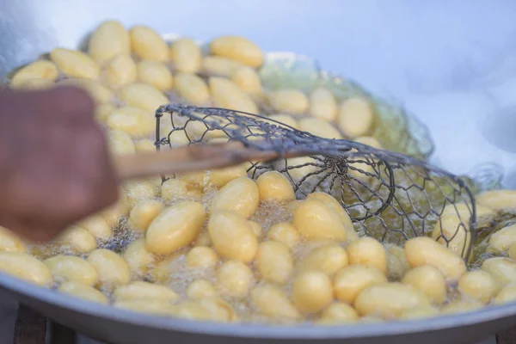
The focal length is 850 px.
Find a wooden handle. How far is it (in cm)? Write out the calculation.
Location: (191, 159)
Edges: (115, 166), (304, 152)
Size in pixels = √((304 − 115)² + (166 − 152)²) = 190 px
Real size ≈ 14.5 cm
Depth = focal length × real size ÷ size in pixels = 850 × 14.5 ÷ 190 = 64.9 cm
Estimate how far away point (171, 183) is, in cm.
92.3
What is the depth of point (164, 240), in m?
0.821
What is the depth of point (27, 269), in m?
0.771
